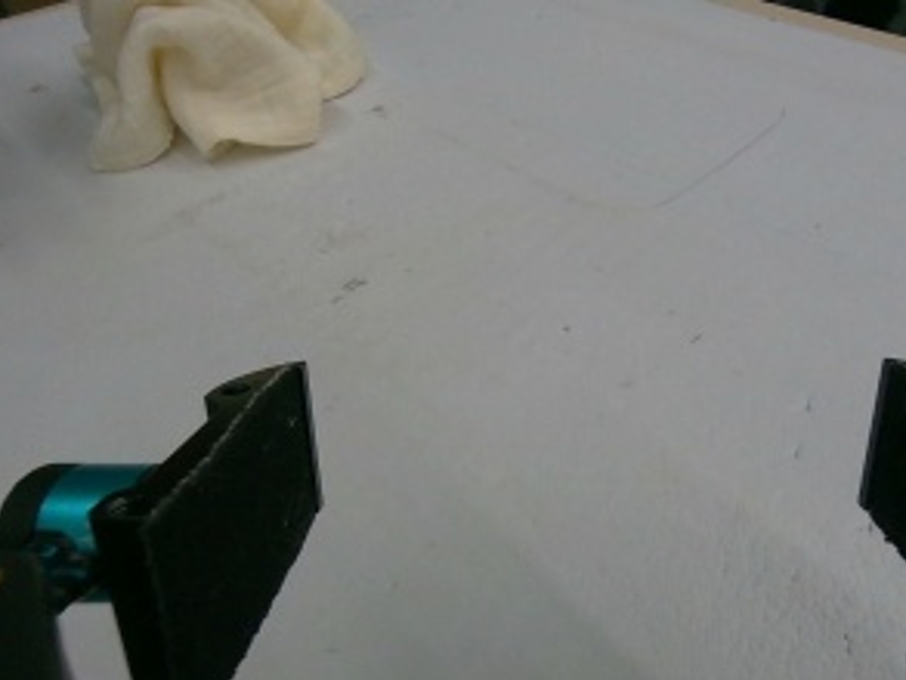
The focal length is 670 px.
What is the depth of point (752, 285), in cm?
24.6
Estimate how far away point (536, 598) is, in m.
0.166
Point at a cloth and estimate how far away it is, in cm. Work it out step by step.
Location: (211, 72)
Opposite edges: (94, 86), (354, 86)
Apparent size = 354 - 94 = 260 px
True size: about 12.9 cm
Depth = focal length * true size / apparent size = 670 * 12.9 / 260 = 33.2 cm
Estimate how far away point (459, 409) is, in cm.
20.9
